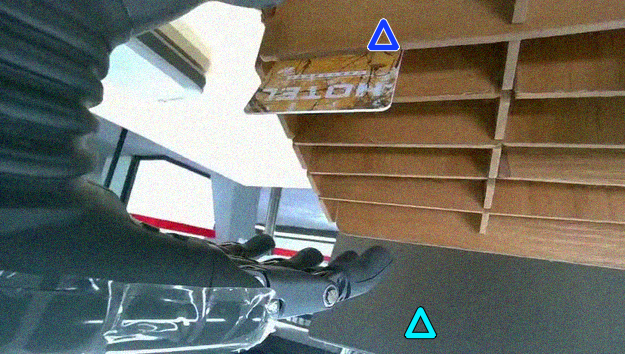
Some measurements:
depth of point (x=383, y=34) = 12.2 cm.
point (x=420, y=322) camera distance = 28.0 cm.
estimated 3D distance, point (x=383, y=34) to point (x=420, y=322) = 25.0 cm.
